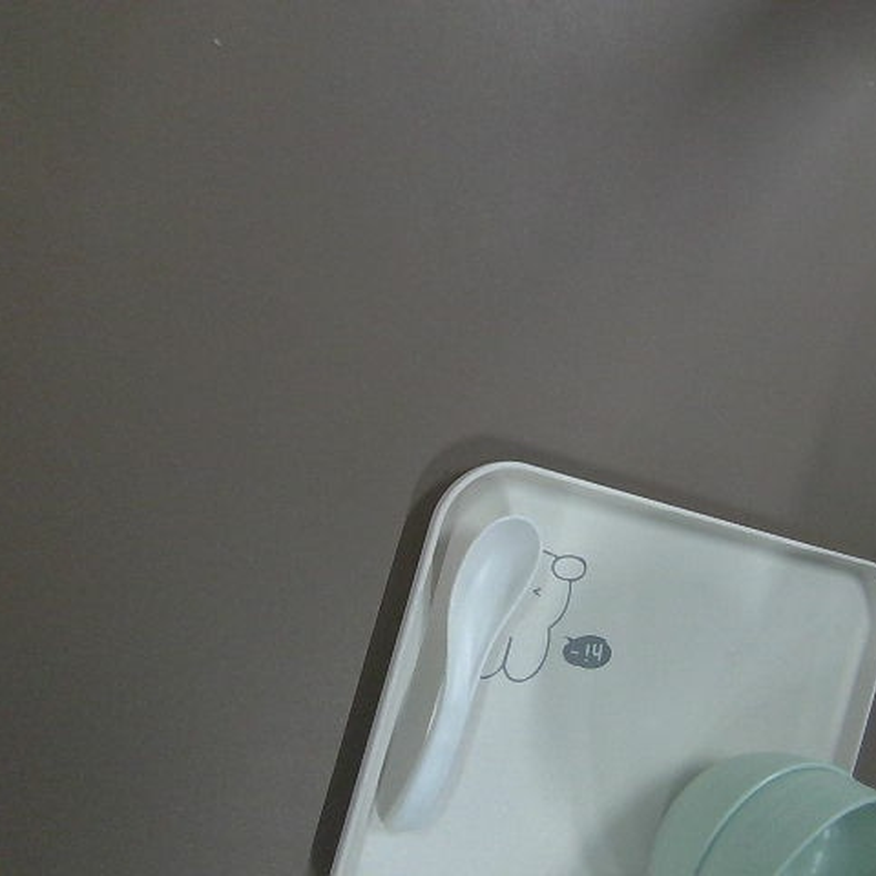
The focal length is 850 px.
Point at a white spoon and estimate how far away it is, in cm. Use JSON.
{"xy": [499, 564], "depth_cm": 36.3}
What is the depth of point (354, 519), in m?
0.349
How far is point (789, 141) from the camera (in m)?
0.434
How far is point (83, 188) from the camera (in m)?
0.290
